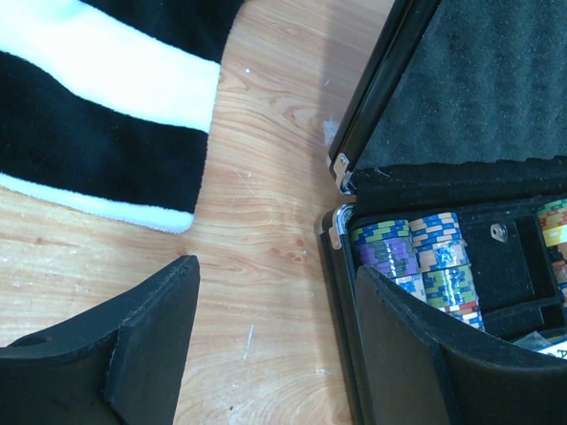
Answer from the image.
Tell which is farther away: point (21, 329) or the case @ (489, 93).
the case @ (489, 93)
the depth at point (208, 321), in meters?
about 0.242 m
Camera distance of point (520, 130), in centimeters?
about 29.7 cm
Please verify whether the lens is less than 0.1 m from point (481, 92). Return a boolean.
false
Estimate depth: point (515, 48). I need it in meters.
about 0.232 m
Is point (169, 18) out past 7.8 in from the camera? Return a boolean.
true
